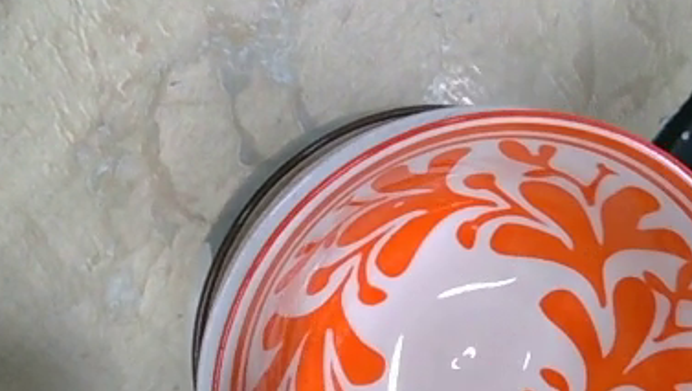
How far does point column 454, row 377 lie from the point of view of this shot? About 19.7 cm.
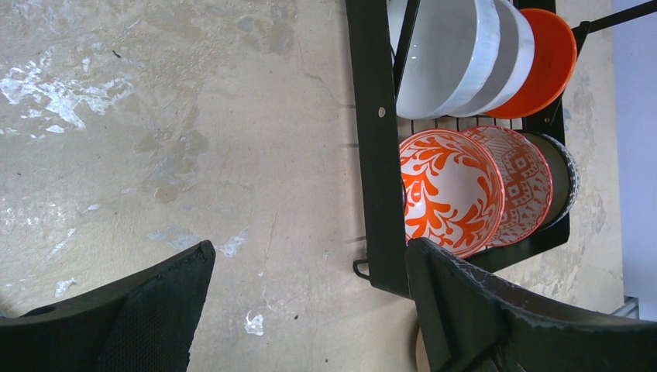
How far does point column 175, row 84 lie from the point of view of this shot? About 24.1 cm.
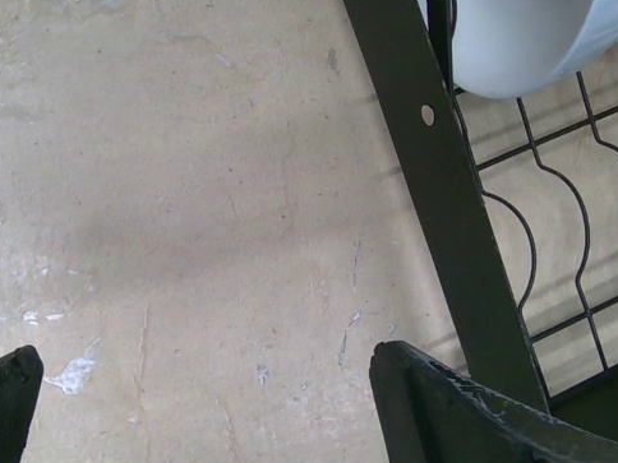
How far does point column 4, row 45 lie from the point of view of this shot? About 22.9 cm.
